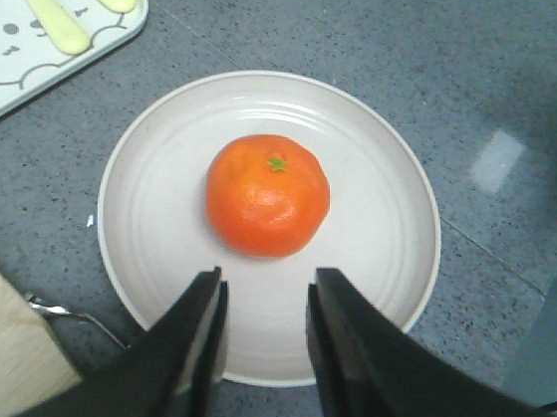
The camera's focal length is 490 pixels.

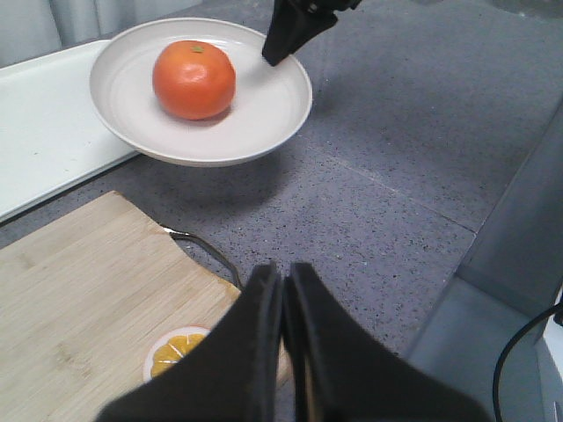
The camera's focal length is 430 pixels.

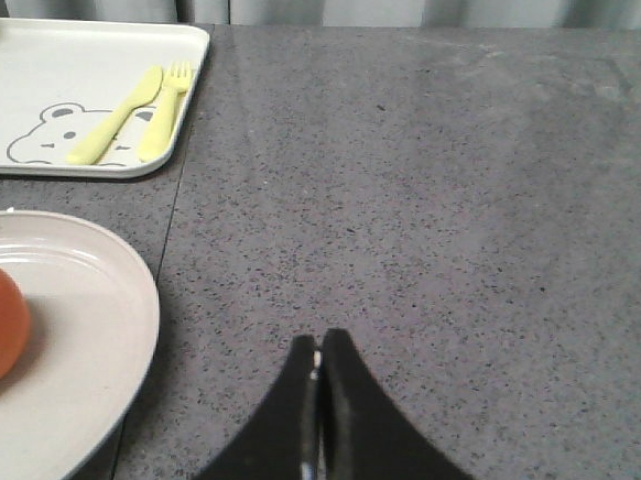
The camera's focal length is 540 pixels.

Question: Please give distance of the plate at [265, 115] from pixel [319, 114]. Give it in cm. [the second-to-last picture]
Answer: approximately 18.0 cm

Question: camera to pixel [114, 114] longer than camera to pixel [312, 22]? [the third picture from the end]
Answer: no

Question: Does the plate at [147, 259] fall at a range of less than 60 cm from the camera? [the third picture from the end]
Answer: yes

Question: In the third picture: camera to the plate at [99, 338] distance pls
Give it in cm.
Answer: approximately 29.8 cm

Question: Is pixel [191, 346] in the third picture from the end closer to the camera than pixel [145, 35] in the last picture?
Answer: yes

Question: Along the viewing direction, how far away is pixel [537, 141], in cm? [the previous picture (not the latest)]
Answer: approximately 55.8 cm

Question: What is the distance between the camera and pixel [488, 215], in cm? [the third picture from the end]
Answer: approximately 33.9 cm

